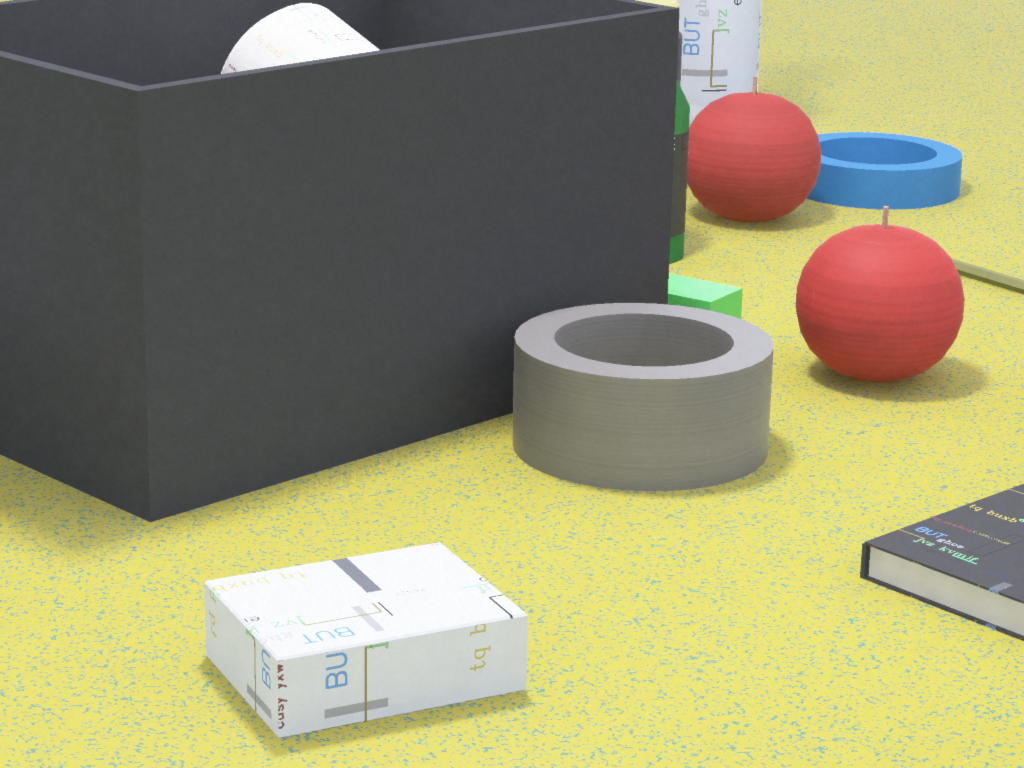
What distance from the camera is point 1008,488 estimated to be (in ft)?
3.269

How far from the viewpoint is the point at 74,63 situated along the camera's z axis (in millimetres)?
1100

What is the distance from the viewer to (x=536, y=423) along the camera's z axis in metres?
1.001

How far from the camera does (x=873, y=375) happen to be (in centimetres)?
110.9

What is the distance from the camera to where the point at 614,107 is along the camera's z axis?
1.076 m

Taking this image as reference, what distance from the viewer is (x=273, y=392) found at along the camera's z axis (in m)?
0.972

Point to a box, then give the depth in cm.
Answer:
[364, 638], 77.4 cm

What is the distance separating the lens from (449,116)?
3.297 ft

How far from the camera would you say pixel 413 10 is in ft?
3.963

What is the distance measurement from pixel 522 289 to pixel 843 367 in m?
0.159

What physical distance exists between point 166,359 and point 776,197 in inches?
21.26

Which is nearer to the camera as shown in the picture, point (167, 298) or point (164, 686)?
point (164, 686)

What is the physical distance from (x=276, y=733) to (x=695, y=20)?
33.20 inches

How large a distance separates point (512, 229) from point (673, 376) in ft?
0.384

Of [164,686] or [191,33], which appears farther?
[191,33]

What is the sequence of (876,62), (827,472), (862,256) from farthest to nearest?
(876,62) > (862,256) > (827,472)

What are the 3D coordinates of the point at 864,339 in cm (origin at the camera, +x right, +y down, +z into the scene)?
(15.9, -2.0, 109.3)

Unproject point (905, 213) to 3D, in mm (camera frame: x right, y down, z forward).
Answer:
(234, -101, 1438)
